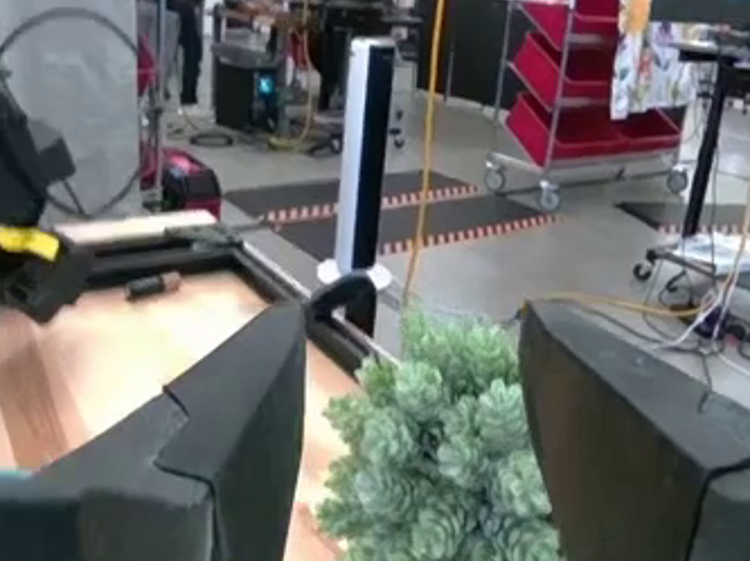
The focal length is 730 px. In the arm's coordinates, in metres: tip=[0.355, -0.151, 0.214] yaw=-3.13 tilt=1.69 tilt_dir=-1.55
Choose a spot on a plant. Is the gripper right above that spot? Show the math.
Plant: at (435, 508)
Spot straight below the gripper: below the image
Error right in the image ≈ 0.033 m
Error up in the image ≈ 0.125 m
Image right, in the arm's axes = (cos(yaw), sin(yaw)) = (cos(-3.13), sin(-3.13)) = (-1.000, -0.012)
Image up, in the arm's axes = (-sin(yaw), cos(yaw)) = (0.012, -1.000)
Move = error right * image right + error up * image up = 0.033 * (-1.000, -0.012) + 0.125 * (0.012, -1.000) = (-0.032, -0.125) m
Target = tip + move = (0.355, -0.151) + (-0.032, -0.125) = (0.323, -0.276) m
Distance to move = sqrt((-0.032)^2 + (-0.125)^2) = 0.129 m
Lined up (within 0.02 m)? 0.129 >= 0.02, so no
